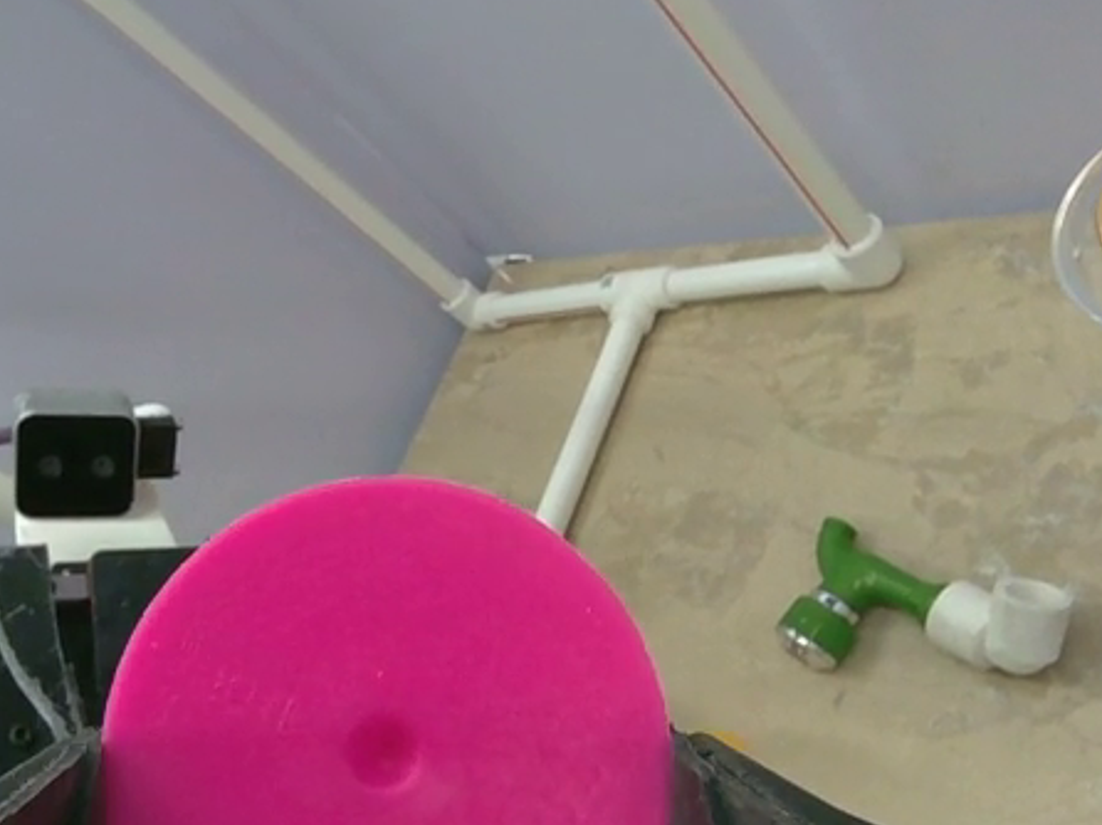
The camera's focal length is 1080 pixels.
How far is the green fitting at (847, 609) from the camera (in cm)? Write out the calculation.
Real size ≈ 7.1 cm
Opposite edges: (810, 666), (881, 559)
Size in the image = √((881 - 810)² + (666 - 559)²) = 128 px
Depth = focal length × real size / size in the image = 1080 × 7.1 / 128 = 59.9 cm
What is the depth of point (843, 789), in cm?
57.4
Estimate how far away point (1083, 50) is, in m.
0.554
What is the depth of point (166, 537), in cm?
39.9
